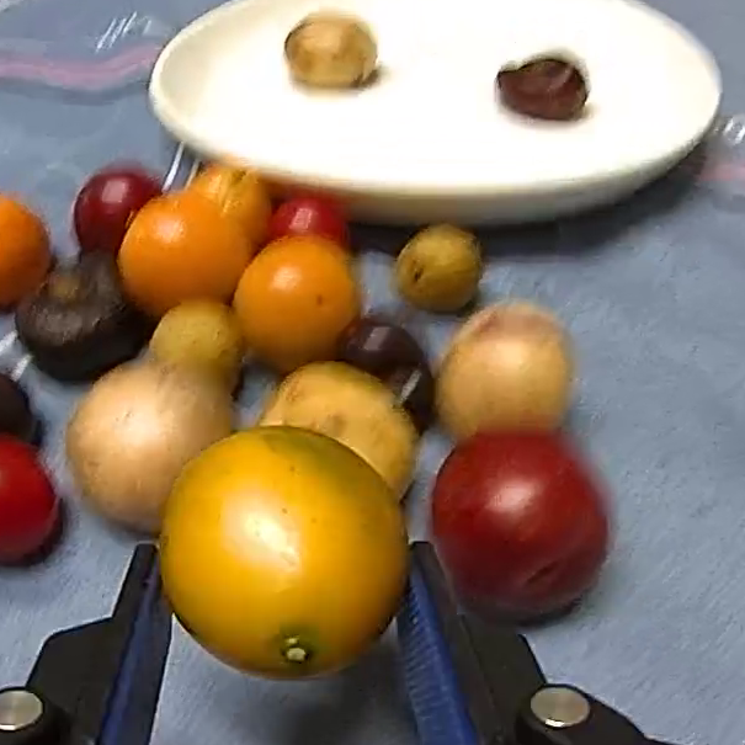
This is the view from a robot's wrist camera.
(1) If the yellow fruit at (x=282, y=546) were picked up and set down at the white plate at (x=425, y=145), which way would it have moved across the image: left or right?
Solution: right
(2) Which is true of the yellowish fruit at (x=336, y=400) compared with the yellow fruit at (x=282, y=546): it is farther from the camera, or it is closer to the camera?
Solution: farther
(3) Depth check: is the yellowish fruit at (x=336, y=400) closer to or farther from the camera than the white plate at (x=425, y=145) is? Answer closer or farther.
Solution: closer
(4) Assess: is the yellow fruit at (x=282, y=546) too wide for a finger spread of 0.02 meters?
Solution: yes
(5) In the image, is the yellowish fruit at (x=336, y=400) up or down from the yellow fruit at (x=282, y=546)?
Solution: up
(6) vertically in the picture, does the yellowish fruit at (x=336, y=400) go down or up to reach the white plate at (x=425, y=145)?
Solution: up
